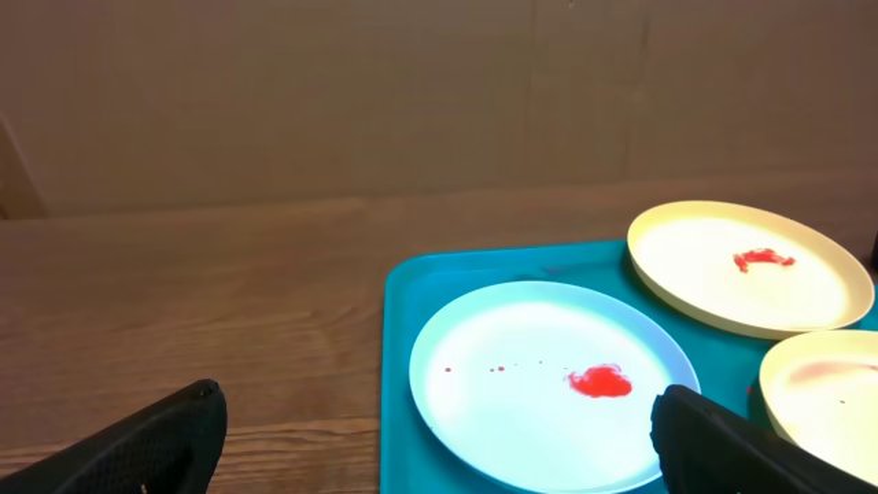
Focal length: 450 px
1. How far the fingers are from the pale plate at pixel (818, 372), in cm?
33.5 cm
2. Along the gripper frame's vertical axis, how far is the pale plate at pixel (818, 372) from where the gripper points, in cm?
Down 13.6 cm
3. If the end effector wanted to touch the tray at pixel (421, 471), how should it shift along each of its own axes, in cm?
Left 1.0 cm, down 15.9 cm and forward 10.5 cm
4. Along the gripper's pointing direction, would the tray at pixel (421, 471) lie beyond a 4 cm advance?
Yes
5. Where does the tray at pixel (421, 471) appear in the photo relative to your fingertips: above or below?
Below
